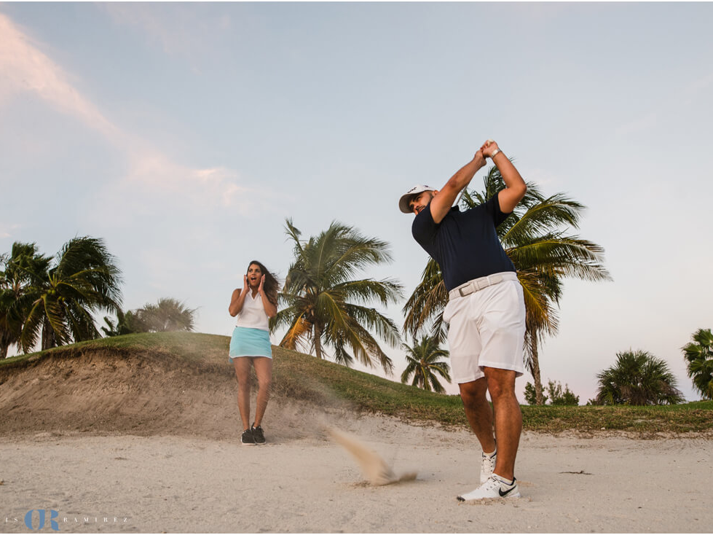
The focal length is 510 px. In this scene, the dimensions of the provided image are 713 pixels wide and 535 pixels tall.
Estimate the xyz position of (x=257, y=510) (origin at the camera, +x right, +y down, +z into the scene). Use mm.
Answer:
(-539, 1324, 2781)

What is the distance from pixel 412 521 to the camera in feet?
8.37

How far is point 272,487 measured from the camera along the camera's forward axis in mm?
3518

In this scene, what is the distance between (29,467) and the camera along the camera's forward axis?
13.5 feet

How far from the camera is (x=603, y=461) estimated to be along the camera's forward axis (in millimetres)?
5323

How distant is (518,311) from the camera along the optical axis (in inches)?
127

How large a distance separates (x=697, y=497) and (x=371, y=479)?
205 centimetres

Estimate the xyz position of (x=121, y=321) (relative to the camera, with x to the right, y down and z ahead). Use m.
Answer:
(-15.73, 3.64, 34.28)

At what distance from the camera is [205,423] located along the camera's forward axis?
8.03 m

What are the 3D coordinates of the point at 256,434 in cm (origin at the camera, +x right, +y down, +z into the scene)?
(-122, 203, 624)

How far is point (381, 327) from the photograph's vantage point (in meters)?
23.5

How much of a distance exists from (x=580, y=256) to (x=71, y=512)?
17.2 meters

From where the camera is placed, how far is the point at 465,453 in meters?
5.99

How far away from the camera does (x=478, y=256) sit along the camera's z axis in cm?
339

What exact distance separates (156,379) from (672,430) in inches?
342

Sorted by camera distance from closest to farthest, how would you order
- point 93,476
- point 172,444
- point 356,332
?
1. point 93,476
2. point 172,444
3. point 356,332

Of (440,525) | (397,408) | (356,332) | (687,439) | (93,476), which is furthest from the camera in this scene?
(356,332)

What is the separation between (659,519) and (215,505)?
2.36 metres

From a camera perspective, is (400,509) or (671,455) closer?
(400,509)

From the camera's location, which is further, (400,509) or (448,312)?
(448,312)

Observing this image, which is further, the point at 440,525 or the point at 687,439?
the point at 687,439

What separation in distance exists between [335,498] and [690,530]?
6.10ft

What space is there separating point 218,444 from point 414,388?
8.44 meters
